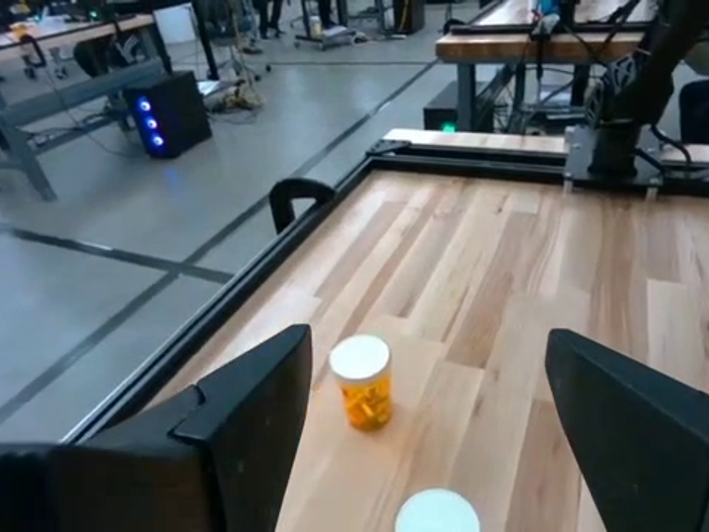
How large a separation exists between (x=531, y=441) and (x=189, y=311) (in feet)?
5.820

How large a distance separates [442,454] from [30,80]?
3.936 m

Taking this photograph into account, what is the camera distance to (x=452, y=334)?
1.490 ft

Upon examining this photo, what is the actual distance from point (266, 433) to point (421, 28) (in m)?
6.568

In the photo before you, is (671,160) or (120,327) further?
(120,327)

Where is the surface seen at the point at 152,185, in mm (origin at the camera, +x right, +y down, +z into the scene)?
(-1239, -498, 3064)

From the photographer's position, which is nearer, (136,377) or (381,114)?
(136,377)

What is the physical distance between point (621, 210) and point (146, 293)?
6.391 feet

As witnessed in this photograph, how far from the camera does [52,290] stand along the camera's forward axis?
2216mm

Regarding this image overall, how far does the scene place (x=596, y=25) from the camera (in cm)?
149.2

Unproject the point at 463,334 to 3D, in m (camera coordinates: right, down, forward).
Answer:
(0.105, 0.066, 0.452)

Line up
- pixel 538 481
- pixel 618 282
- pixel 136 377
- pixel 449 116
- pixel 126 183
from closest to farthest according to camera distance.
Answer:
pixel 538 481 < pixel 136 377 < pixel 618 282 < pixel 449 116 < pixel 126 183

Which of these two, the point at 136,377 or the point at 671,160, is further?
the point at 671,160

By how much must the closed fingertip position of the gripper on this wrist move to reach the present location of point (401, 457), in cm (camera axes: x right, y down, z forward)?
(1.6, 12.4, 24.7)

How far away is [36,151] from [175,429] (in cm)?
370.1

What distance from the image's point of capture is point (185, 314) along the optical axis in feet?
6.359

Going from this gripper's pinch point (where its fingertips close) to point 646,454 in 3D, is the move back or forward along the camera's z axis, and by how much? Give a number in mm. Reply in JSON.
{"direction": "back", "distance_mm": 39}

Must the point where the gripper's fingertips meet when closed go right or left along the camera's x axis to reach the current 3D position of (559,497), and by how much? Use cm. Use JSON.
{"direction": "right", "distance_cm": 12.0}

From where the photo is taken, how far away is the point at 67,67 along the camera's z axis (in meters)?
3.448

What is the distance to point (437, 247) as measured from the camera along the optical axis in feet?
1.899

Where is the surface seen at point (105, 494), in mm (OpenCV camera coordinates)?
(-21, 19, 41)

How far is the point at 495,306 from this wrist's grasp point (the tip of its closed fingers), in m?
0.390

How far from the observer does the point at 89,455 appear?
0.040 meters

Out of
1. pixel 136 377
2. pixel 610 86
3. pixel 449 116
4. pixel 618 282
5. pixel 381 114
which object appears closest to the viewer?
pixel 136 377

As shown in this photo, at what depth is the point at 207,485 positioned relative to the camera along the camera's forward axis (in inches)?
2.33

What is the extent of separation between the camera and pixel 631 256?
1.679 ft

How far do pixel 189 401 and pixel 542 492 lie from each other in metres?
0.319
